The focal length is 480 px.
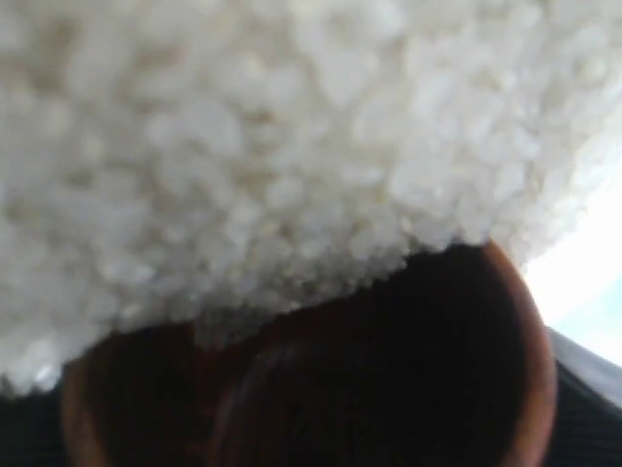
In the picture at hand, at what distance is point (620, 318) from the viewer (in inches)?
15.40

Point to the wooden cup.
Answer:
[389, 370]
